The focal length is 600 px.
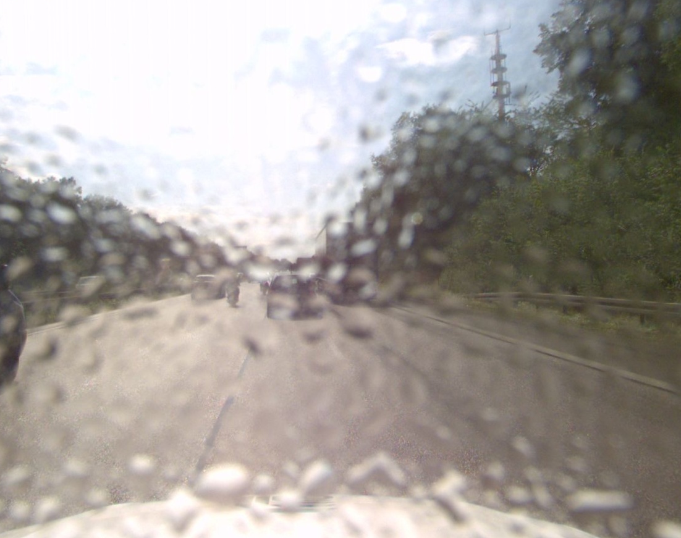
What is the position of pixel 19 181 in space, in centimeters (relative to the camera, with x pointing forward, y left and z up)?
(6969, 3965, 1066)

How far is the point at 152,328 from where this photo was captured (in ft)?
54.4

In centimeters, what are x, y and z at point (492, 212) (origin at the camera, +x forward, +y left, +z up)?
(3320, -793, 302)

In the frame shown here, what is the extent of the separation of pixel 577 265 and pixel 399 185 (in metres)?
39.3

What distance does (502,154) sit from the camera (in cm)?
4970

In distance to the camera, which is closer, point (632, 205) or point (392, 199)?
point (632, 205)

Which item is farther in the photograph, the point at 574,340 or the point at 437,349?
the point at 574,340

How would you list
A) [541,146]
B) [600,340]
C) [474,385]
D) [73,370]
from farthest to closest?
[541,146]
[600,340]
[73,370]
[474,385]

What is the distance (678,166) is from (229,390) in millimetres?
19687

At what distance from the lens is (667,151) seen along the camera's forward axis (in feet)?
71.6

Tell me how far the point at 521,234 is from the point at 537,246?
3652mm

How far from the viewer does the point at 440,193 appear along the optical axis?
5379 cm

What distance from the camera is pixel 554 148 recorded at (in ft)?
170

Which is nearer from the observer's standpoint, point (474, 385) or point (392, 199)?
point (474, 385)

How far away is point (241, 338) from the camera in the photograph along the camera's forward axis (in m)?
13.8

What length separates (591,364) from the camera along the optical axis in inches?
393

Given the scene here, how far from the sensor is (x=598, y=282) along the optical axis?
22177 millimetres

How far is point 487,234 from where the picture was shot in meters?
34.6

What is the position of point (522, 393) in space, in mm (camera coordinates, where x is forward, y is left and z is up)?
(7571, -2160, -1490)

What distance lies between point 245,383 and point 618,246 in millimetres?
17150

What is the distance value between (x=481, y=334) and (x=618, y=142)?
17.9 meters

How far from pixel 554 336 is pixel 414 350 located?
3898 millimetres

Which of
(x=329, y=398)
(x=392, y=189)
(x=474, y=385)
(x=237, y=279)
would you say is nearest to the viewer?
(x=329, y=398)
